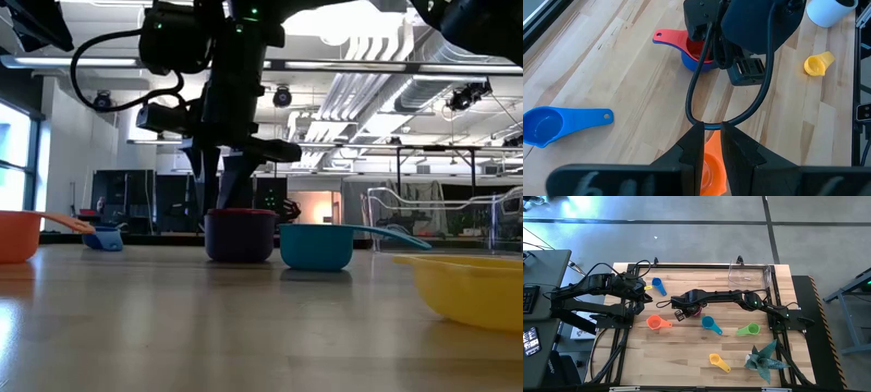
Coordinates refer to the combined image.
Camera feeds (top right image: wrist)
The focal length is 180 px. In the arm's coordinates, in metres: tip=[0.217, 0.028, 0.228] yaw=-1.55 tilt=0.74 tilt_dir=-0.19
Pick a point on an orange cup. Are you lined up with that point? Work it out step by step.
Orange cup: pixel (710, 169)
Spot straight below the gripper: (680, 155)
Offset right in the image ≈ 0.051 m
Offset up in the image ≈ -0.023 m
Image right, in the arm's axes = (cos(yaw), sin(yaw)) = (cos(-1.55), sin(-1.55)) = (0.021, -1.000)
Image up, in the arm's axes = (-sin(yaw), cos(yaw)) = (1.000, 0.021)
Move = offset right × image right + offset up × image up = 0.051 × (0.021, -1.000) + (-0.023) × (1.000, 0.021) = (-0.022, -0.051) m
New position = tip + move = (0.217, 0.028) + (-0.022, -0.051) = (0.195, -0.023) m
Distance to move = √((-0.022)² + (-0.051)²) = 0.056 m
Lined up (within 0.02 m)? 0.056 ≥ 0.02, so no
